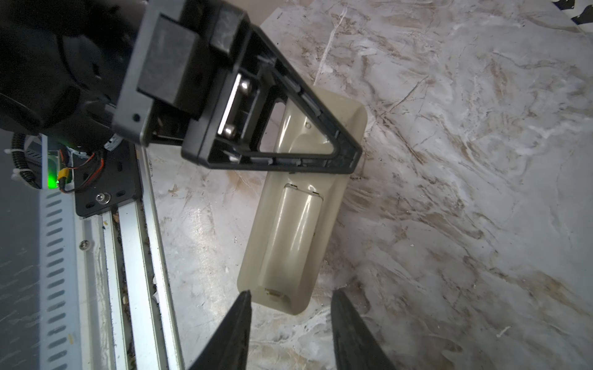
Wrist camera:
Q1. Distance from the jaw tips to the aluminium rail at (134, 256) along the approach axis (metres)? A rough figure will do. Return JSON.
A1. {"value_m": 0.12}

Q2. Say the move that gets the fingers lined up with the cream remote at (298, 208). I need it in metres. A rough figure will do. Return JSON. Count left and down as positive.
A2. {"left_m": -0.01, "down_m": -0.02}

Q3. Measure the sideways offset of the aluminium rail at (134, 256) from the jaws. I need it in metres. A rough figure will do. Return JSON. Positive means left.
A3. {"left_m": 0.18}

